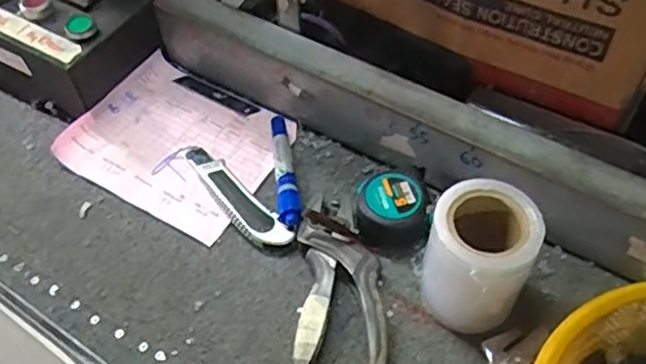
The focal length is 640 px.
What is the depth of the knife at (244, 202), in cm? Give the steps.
Edge pixels: (185, 151), (286, 245)
Real span across the line of sight: about 12.5 cm
Apparent span = sqrt((286 - 185)^2 + (245 - 151)^2) = 138 px
Distance = focal length * real span / apparent span = 640 * 12.5 / 138 = 58.0 cm
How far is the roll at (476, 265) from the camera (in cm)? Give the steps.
Edge pixels: (483, 178), (483, 332)
Real span across the line of sight: about 11.8 cm
Apparent span = 332 - 178 = 154 px
Distance = focal length * real span / apparent span = 640 * 11.8 / 154 = 49.0 cm
